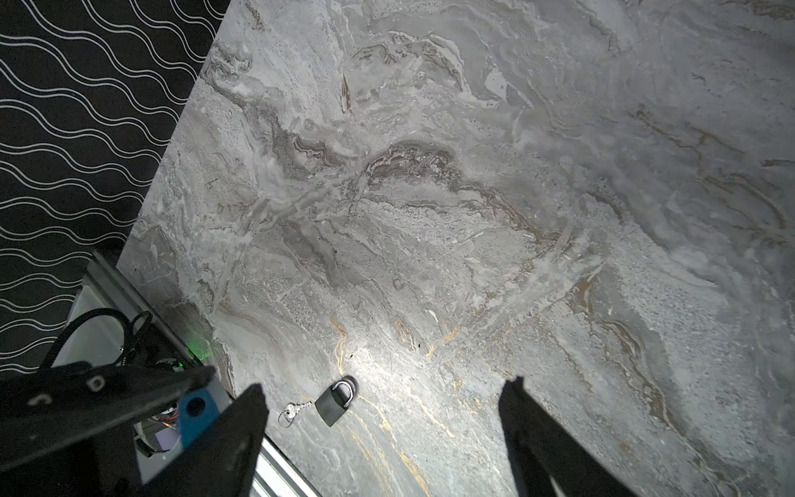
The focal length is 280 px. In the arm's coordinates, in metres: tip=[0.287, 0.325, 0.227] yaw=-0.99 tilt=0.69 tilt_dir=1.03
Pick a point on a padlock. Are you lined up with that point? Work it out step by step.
Padlock: pixel (332, 404)
Where the gripper would land if lowered vertically: (450, 321)
Gap right in the picture ≈ -0.134 m
Gap up in the picture ≈ -0.091 m
Picture right, in the arm's axes = (cos(yaw), sin(yaw)) = (cos(-0.99), sin(-0.99)) = (0.549, -0.836)
Picture up, in the arm's axes = (-sin(yaw), cos(yaw)) = (0.836, 0.549)
Move = gap right × picture right + gap up × picture up = -0.134 × (0.549, -0.836) + (-0.091) × (0.836, 0.549) = (-0.150, 0.062) m
Goal = tip + move = (0.287, 0.325) + (-0.150, 0.062) = (0.137, 0.387) m
Distance to move = √((-0.150)² + 0.062²) = 0.162 m
Lined up (within 0.02 m)? 0.162 ≥ 0.02, so no
